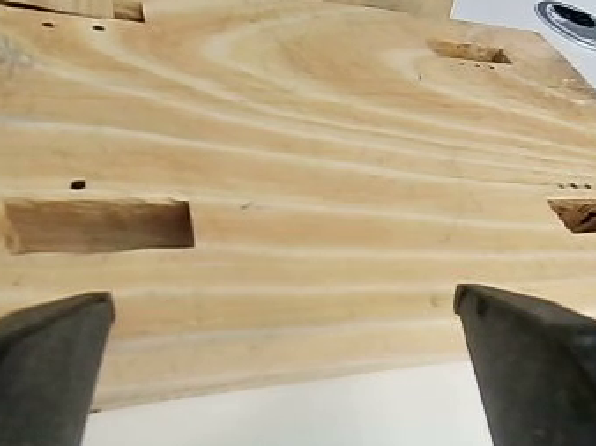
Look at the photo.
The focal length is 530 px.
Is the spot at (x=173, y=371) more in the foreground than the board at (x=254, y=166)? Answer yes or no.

yes

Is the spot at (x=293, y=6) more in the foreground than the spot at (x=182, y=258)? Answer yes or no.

no

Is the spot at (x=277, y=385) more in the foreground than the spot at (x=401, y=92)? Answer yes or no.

yes

